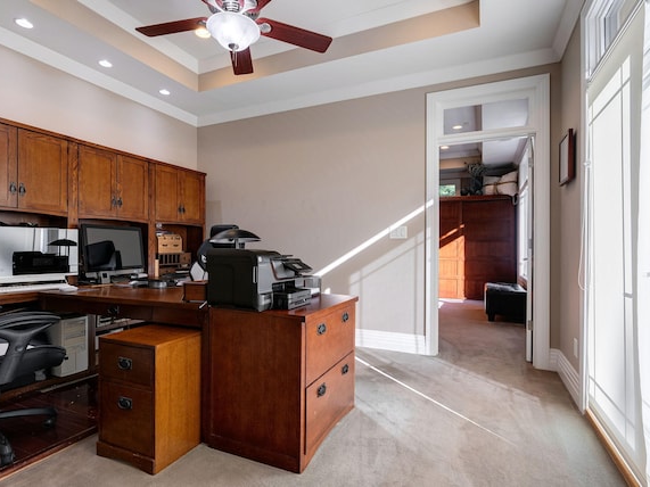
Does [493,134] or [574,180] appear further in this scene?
[493,134]

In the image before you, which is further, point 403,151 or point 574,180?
point 403,151

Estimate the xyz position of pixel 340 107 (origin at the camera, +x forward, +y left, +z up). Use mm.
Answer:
(3912, -177, 1528)

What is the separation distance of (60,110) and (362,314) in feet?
11.7

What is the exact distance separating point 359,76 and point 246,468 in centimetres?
350

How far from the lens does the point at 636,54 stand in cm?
160

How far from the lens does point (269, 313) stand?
1696mm

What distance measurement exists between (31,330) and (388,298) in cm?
292

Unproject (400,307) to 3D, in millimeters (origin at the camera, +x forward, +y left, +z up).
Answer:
(3632, -778, -669)

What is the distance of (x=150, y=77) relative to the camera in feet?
11.7

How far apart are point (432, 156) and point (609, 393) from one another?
2.35m

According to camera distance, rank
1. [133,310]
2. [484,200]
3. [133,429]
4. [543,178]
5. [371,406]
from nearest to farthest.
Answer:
[133,429] → [133,310] → [371,406] → [543,178] → [484,200]

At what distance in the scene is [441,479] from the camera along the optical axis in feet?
5.33

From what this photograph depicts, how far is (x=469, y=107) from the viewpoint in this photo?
12.0 feet

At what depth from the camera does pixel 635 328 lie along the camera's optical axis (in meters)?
1.52

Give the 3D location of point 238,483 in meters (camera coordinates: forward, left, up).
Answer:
(1.56, 0.39, -1.09)

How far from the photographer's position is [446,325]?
4.86 metres

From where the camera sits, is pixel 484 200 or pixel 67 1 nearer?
pixel 67 1

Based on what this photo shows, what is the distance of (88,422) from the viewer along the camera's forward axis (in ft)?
6.79

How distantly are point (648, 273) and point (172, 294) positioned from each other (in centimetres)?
248

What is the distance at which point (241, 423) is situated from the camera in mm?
1764

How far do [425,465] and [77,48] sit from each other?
4.09 m

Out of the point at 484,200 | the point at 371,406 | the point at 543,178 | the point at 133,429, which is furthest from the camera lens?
the point at 484,200
